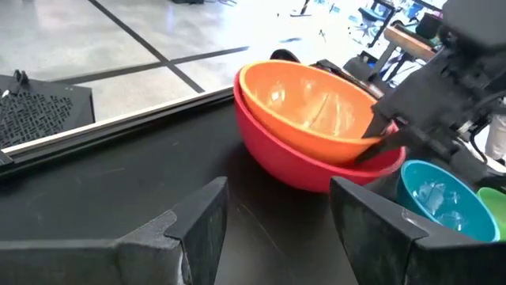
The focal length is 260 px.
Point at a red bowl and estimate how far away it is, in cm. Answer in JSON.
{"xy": [299, 170], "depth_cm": 30.0}
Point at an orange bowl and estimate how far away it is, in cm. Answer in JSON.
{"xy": [311, 108], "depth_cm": 44.4}
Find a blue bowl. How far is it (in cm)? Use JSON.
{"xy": [435, 195], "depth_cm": 43.9}
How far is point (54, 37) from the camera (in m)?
2.068
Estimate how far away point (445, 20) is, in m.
0.216
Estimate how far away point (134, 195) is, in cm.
30.1
